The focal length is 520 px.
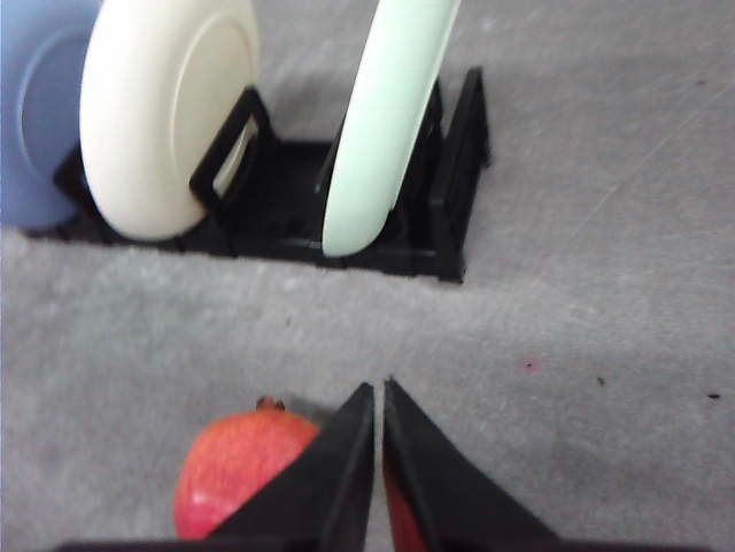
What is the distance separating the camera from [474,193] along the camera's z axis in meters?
0.374

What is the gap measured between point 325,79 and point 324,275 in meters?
0.236

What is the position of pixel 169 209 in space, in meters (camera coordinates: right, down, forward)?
(-0.134, -0.042, 0.336)

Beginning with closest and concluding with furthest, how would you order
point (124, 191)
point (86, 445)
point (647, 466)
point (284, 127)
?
point (647, 466) < point (124, 191) < point (86, 445) < point (284, 127)

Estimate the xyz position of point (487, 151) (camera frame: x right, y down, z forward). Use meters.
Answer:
(0.081, -0.091, 0.385)

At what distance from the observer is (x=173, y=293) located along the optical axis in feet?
1.295

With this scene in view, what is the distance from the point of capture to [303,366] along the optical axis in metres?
0.331

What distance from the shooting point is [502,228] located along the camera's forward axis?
355 mm

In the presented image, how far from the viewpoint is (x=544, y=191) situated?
36.5 cm

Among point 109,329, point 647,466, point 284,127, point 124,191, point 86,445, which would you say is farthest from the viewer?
point 284,127

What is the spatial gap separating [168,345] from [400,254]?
177 mm

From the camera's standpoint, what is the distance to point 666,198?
0.337 m

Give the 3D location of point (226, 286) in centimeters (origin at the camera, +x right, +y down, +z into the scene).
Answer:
(-11.2, 0.9, 38.6)

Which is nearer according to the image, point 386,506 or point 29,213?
point 386,506

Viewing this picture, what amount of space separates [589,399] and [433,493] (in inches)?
9.03

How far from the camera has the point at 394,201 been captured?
0.914 ft

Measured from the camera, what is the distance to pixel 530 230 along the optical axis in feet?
1.144

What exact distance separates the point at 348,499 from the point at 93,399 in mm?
340

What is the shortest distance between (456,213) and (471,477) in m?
0.249

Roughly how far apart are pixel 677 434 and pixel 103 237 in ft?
1.412

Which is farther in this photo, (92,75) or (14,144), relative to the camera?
(14,144)

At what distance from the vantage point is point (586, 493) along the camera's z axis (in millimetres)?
253
